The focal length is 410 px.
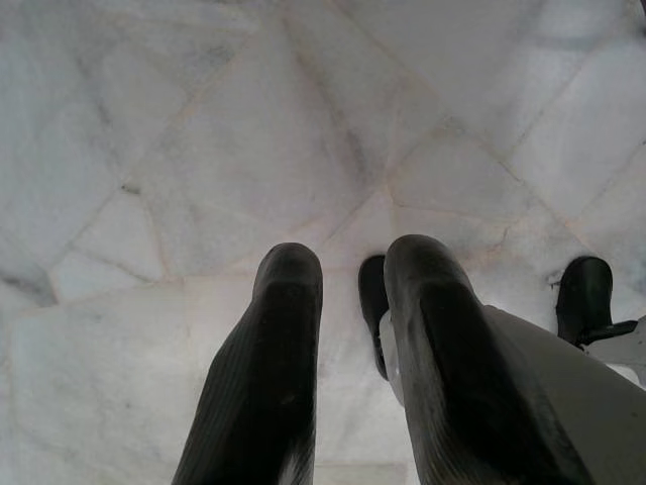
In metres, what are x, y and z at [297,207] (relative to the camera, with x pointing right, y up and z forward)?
(-0.047, 0.054, 0.659)

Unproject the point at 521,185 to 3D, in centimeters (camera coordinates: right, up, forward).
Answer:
(30.6, 8.8, 64.3)

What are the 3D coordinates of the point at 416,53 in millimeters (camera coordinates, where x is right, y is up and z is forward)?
(142, 297, 644)

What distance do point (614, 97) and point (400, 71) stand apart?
0.336m

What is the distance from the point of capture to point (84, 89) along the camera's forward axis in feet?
2.221

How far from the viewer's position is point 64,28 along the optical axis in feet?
2.226

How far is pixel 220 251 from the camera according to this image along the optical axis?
0.670 meters

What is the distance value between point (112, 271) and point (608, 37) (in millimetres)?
877

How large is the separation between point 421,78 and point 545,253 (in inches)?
13.31

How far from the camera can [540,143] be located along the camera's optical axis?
25.21 inches

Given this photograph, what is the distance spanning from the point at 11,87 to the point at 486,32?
0.786 m

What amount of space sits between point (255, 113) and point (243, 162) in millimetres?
80

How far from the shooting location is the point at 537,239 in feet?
2.114

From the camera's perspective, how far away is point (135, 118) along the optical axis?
66.9 cm

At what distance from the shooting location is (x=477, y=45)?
0.640m

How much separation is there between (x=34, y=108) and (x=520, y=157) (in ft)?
2.628

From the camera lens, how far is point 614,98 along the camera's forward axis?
63.6 centimetres

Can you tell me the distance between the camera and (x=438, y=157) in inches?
25.41
